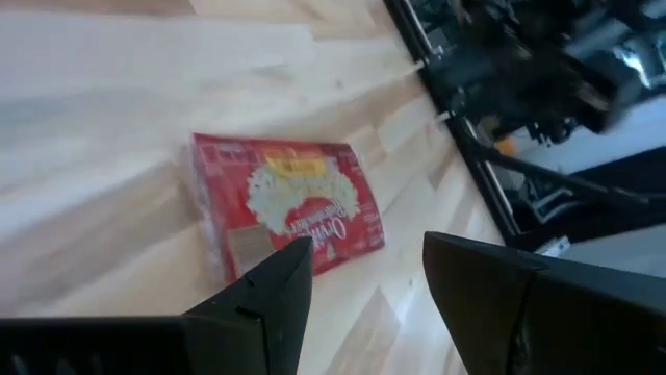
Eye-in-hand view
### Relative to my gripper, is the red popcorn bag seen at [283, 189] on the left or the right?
left

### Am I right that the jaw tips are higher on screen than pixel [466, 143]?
no

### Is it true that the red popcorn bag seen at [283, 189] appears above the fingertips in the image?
yes

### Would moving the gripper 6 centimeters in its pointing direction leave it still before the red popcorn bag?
yes

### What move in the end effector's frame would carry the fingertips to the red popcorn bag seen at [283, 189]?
left: 4.9 centimeters, down: 2.8 centimeters and forward: 13.8 centimeters

